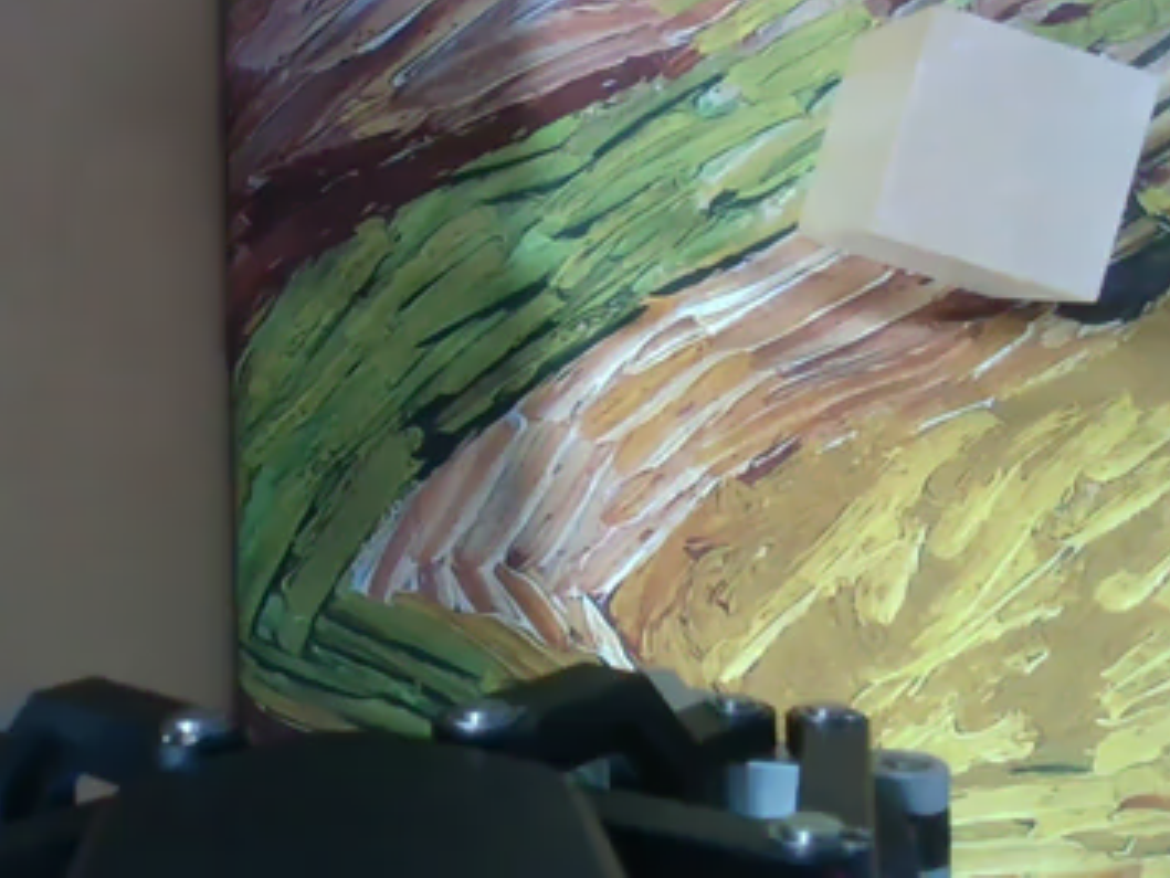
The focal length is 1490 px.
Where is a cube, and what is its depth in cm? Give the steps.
Pixel: (989, 120)
Edges: (831, 109), (1126, 201)
Apparent span = √((1126 − 831)² + (201 − 109)²) = 309 px
Physical span ≈ 7.8 cm
Distance from the camera = focal length × physical span / apparent span = 1490 × 7.8 / 309 = 37.6 cm
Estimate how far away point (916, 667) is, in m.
0.43
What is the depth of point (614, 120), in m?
0.43
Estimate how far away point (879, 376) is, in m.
0.43
